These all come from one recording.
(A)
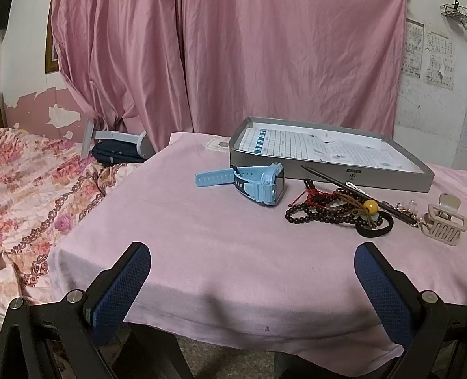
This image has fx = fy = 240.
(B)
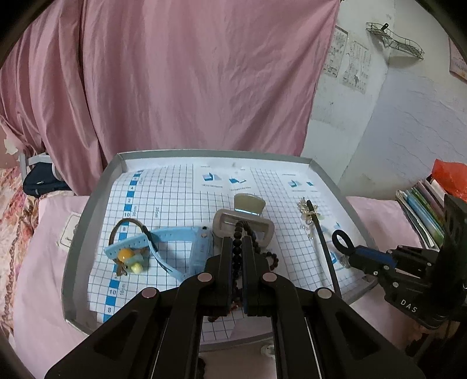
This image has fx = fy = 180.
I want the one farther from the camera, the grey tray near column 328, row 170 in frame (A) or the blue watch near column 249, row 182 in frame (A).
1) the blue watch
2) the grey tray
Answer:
2
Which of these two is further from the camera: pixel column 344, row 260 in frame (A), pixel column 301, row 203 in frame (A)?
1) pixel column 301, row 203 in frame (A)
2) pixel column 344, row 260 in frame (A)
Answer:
1
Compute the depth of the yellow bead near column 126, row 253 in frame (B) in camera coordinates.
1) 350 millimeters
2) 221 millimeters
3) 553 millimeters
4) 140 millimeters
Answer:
4
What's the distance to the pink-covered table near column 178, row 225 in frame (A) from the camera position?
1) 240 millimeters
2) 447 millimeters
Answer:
1
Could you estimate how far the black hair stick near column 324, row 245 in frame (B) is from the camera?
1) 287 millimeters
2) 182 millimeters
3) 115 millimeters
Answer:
2
